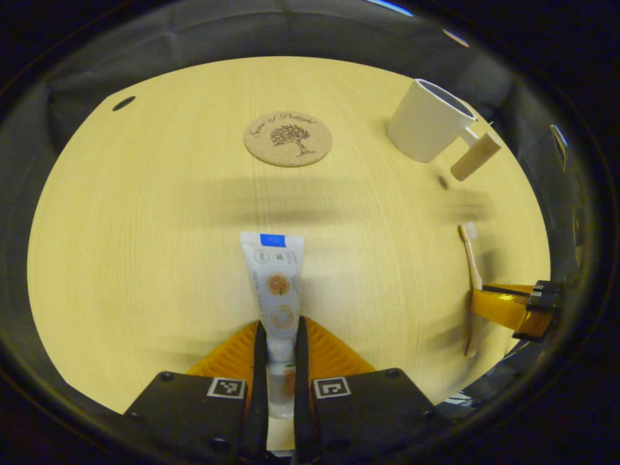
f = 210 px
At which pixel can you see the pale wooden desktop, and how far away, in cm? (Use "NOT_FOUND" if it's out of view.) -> (152, 246), 15.1 cm
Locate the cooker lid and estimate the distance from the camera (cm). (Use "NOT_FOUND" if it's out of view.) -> NOT_FOUND
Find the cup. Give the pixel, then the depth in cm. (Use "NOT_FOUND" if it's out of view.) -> (428, 128), 18.2 cm
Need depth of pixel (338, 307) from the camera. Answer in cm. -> approx. 16.4 cm
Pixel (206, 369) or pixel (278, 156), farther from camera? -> pixel (278, 156)
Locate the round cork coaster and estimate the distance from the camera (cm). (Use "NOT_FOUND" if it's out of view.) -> (288, 139), 21.7 cm
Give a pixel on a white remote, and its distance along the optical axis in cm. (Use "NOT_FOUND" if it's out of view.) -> NOT_FOUND
